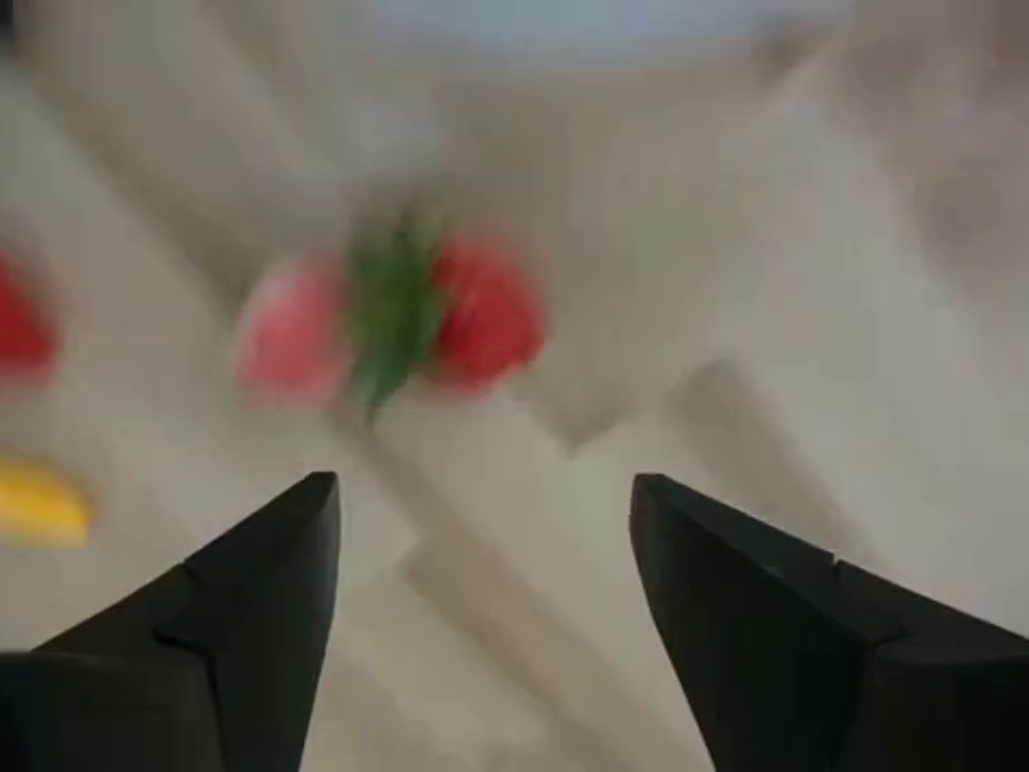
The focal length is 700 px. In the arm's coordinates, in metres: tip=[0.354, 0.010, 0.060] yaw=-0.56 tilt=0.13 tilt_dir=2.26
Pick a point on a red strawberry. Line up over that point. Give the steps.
Red strawberry: at (455, 320)
Going straight down, the gripper lands at: (514, 377)
Error right in the picture ≈ -0.013 m
Error up in the picture ≈ 0.019 m
Picture right, in the arm's axes = (cos(yaw), sin(yaw)) = (cos(-0.56), sin(-0.56)) = (0.847, -0.531)
Picture up, in the arm's axes = (-sin(yaw), cos(yaw)) = (0.531, 0.847)
Move = error right × picture right + error up × picture up = -0.013 × (0.847, -0.531) + 0.019 × (0.531, 0.847) = (-0.001, 0.023) m
New position = tip + move = (0.354, 0.010) + (-0.001, 0.023) = (0.353, 0.033) m
Distance to move = √((-0.001)² + 0.023²) = 0.023 m
Lined up before the move (within 0.02 m)? 0.023 ≥ 0.02, so no
